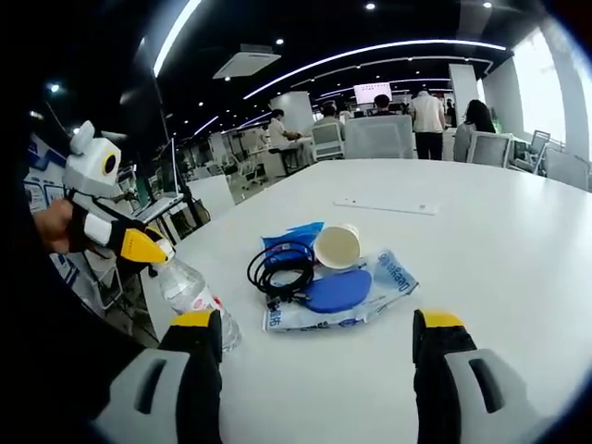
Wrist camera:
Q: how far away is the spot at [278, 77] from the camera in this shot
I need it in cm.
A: 398.6 cm
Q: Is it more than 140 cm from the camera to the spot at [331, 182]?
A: no
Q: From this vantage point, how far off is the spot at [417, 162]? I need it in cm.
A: 86.7 cm
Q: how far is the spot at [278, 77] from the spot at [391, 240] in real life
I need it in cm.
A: 542.6 cm
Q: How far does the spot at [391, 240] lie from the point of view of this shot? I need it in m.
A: 0.389 m
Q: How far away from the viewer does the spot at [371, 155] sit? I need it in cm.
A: 125.5 cm
